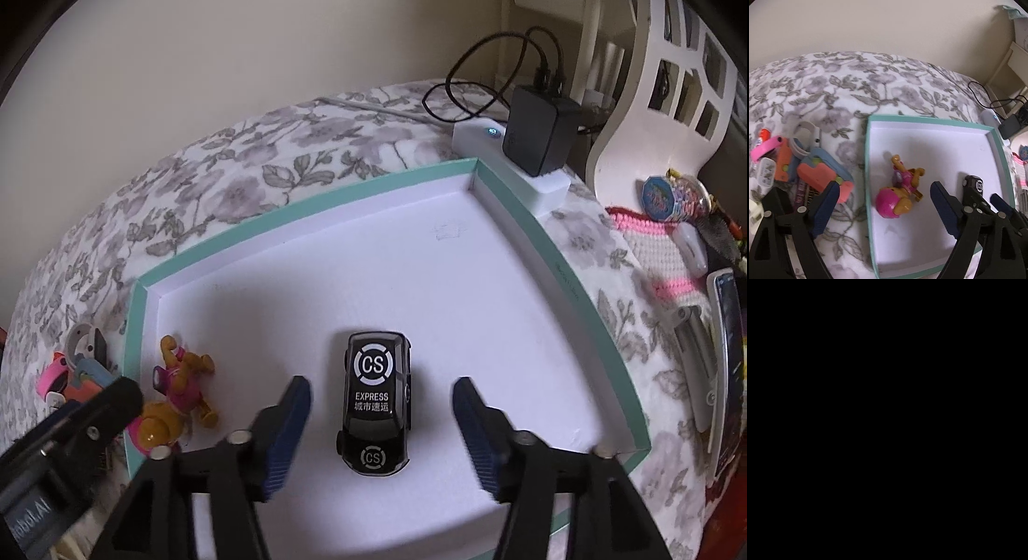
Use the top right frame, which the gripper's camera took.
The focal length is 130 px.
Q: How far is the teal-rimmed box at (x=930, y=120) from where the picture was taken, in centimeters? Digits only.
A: 21.3
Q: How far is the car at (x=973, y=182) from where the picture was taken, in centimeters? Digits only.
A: 16.7
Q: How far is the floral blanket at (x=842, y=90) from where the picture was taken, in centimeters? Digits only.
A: 25.0
